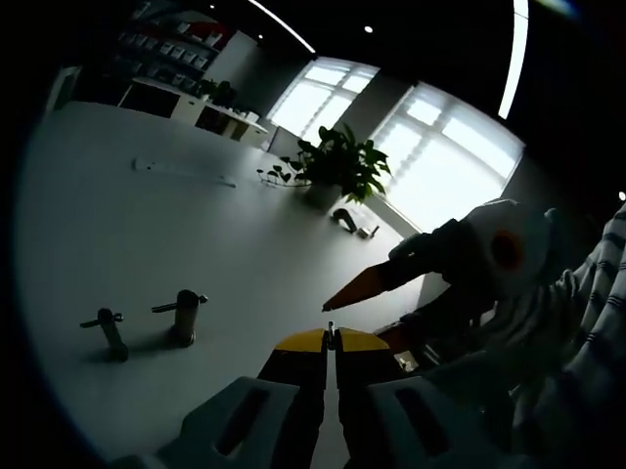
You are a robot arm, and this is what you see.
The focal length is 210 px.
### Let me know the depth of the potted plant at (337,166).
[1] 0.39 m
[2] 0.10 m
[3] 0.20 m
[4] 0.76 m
[4] 0.76 m

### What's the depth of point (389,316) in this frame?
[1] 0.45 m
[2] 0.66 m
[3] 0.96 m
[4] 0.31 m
[1] 0.45 m

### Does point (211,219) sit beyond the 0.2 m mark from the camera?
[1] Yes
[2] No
[1] Yes

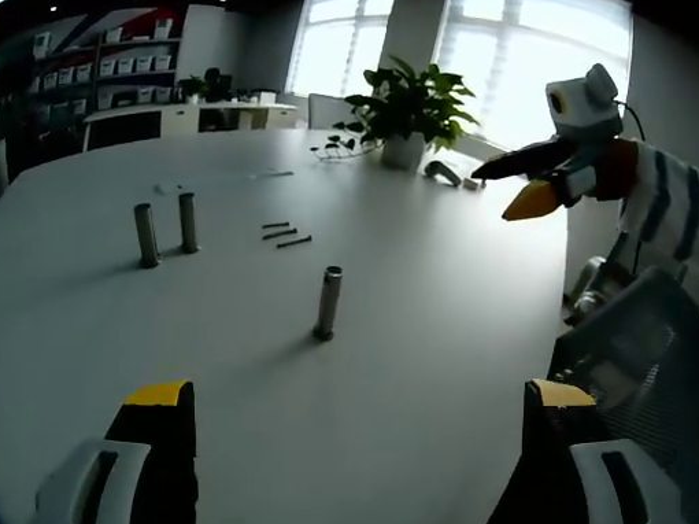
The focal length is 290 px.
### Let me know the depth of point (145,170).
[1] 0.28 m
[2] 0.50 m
[2] 0.50 m

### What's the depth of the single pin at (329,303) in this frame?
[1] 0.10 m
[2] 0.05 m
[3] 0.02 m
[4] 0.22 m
[4] 0.22 m

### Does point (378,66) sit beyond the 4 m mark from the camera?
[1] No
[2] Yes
[1] No

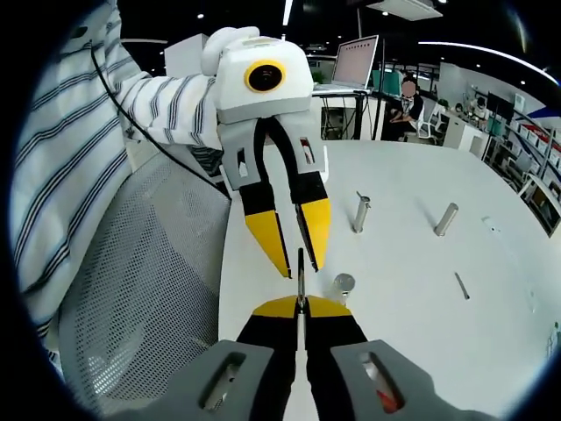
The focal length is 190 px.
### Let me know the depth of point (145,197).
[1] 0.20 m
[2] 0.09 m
[1] 0.20 m

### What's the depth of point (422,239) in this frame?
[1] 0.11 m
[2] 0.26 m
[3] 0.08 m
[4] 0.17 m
[2] 0.26 m

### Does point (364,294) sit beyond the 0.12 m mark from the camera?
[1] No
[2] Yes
[2] Yes

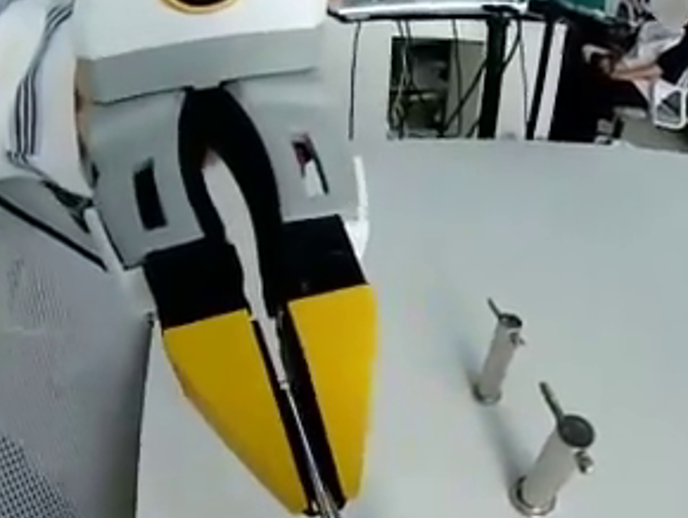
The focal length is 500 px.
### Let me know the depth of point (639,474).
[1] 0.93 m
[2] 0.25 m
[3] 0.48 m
[2] 0.25 m

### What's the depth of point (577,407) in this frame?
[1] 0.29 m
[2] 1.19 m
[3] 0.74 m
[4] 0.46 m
[1] 0.29 m

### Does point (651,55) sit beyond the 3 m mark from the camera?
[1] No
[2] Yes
[1] No

